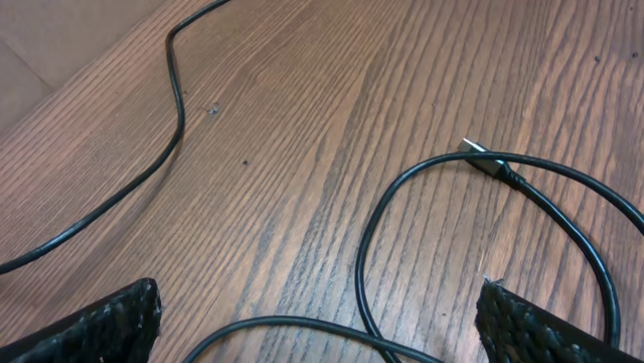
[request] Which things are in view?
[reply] A black cable with a metal-tipped connector, a brown wood-grain surface, a plain greyish-brown area in the corner and two dark gripper fingers.
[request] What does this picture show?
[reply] A black cable with a metal-tipped connector lies in loose curves across a brown wood-grain surface, with dark gripper fingers at the bottom edge.
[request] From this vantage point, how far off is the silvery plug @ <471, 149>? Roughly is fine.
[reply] I'd say 20 centimeters.
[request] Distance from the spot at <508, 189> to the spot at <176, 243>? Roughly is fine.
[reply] It's about 20 centimeters.
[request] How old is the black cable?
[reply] Can't tell from the photo.
